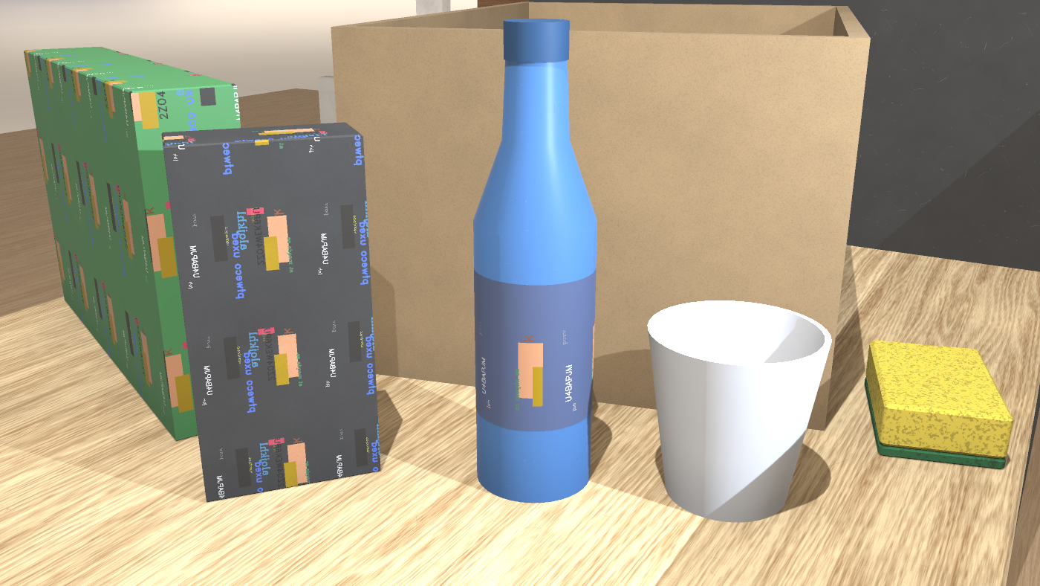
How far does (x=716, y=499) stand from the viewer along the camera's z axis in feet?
1.501

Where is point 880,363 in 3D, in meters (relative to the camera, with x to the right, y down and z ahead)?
(0.214, 0.042, 0.567)

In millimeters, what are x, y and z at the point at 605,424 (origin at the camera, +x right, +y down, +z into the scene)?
(50, 77, 559)

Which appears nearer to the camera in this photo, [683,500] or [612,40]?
[683,500]

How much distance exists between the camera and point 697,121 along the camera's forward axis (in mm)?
518

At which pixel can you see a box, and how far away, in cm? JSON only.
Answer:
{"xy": [275, 303], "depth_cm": 45.9}

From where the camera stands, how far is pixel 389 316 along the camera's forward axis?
611 millimetres

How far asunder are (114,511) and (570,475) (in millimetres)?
226

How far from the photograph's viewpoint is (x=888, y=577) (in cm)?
42.1

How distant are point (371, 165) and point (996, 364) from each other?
1.429 ft

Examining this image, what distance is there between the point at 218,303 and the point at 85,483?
134mm

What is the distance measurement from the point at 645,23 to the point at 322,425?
1.823ft

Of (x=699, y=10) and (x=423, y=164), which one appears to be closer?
(x=423, y=164)

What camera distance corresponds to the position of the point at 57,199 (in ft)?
2.303

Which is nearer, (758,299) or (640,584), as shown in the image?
(640,584)

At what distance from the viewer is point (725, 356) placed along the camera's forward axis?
1.656 feet

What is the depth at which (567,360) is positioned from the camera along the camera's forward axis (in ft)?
1.500

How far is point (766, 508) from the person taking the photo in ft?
1.515
